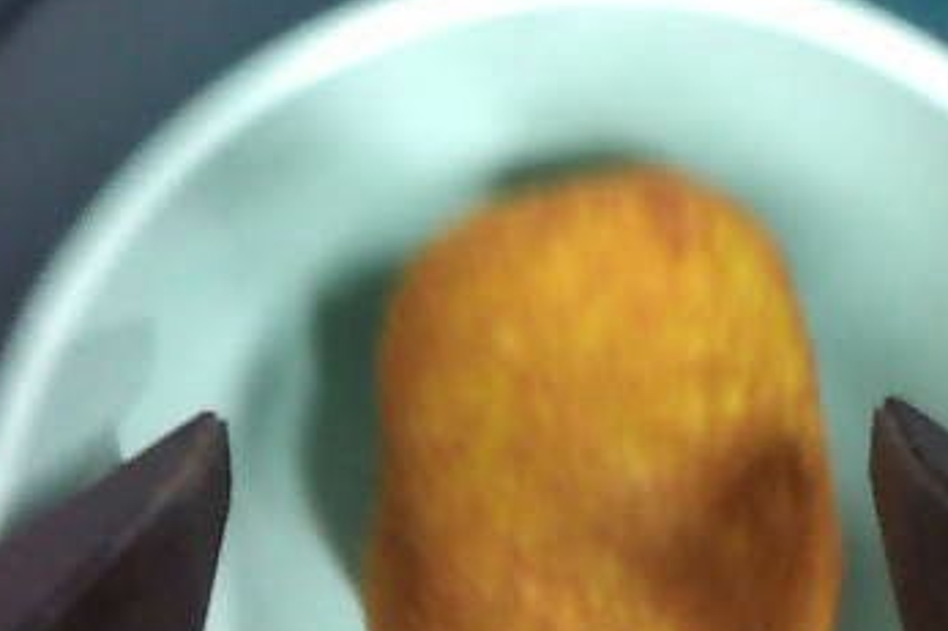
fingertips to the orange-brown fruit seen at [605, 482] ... 0.9 cm
